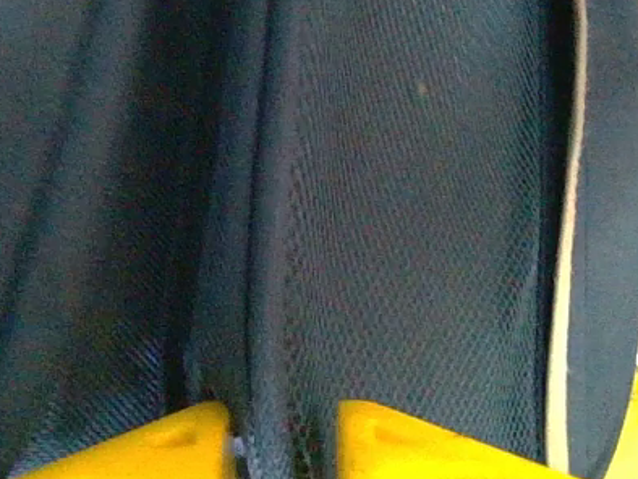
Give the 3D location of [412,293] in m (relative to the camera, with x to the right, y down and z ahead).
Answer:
(0.019, 0.011, 0.133)

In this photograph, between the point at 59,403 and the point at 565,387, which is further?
the point at 565,387

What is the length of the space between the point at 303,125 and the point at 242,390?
0.046m

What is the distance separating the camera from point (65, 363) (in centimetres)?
10.2

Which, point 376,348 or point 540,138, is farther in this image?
point 540,138

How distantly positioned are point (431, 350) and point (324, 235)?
0.036 meters

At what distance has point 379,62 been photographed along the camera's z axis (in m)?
0.131

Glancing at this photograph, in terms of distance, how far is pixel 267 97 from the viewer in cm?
9.9

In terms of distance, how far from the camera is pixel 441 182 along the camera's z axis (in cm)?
14.2

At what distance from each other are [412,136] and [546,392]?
6.6 cm

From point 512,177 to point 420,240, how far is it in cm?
3.3

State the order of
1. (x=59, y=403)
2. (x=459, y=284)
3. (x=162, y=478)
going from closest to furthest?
(x=162, y=478) < (x=59, y=403) < (x=459, y=284)

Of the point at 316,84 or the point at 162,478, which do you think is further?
the point at 316,84

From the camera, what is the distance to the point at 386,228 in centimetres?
13.0

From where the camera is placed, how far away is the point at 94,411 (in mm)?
103

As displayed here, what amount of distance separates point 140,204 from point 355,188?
0.134 ft

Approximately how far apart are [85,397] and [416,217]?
74mm

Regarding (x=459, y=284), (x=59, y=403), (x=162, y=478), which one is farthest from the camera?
(x=459, y=284)

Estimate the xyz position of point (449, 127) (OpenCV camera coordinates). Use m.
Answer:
(0.029, -0.025, 0.143)

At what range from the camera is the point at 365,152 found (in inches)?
4.98

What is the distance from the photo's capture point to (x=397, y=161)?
0.134 metres

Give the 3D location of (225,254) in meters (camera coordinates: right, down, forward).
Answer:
(-0.014, 0.002, 0.096)

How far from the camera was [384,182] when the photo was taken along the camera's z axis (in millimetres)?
130
